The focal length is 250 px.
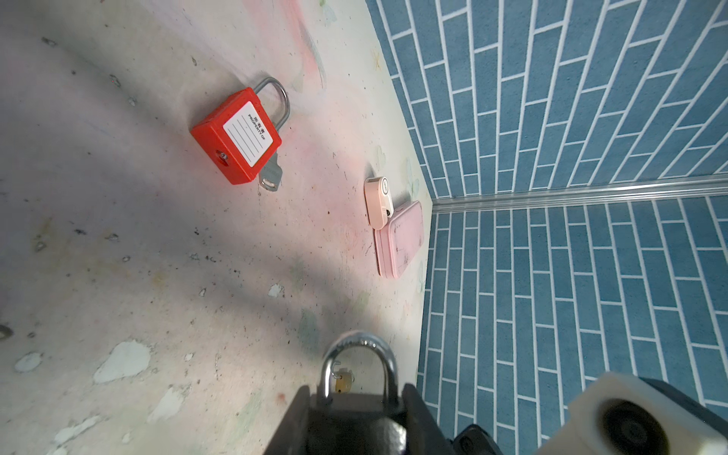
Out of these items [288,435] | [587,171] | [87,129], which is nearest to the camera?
[288,435]

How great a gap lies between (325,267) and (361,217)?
10.5 centimetres

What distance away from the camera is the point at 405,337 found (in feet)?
1.78

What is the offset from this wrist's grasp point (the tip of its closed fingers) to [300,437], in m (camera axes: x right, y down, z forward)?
(-0.014, -0.001, -0.021)

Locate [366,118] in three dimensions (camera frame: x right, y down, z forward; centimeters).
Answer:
(1.7, -17.5, 36.7)

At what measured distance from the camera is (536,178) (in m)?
0.66

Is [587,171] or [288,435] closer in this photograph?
[288,435]

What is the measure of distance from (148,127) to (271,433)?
0.22 meters

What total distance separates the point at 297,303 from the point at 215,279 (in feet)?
0.28

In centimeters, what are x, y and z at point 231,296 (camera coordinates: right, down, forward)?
(-8.6, 3.1, 17.8)

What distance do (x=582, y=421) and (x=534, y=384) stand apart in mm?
597

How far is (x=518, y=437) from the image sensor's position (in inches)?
21.93

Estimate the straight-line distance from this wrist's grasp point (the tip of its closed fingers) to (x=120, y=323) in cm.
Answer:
11.9

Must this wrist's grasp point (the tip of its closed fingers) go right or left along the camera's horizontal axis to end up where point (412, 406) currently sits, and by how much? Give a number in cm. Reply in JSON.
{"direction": "right", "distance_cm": 1.9}

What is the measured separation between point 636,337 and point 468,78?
60.7cm

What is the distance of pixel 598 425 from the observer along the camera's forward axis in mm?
110

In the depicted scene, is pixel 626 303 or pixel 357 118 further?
pixel 626 303

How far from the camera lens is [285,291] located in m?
0.23

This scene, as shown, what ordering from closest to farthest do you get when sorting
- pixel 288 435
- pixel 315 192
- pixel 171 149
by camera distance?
pixel 288 435
pixel 171 149
pixel 315 192

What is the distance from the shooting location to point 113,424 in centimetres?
12.3

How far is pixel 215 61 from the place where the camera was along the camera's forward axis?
167 millimetres

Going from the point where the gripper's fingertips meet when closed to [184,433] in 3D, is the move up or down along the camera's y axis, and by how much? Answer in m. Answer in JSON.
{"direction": "down", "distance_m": 0.051}

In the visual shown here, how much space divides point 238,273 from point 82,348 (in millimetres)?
84

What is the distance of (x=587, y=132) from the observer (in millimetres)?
520

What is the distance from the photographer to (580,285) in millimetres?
608

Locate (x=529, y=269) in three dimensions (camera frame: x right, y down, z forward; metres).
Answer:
(0.459, 0.050, 0.666)

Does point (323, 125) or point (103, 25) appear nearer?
point (103, 25)
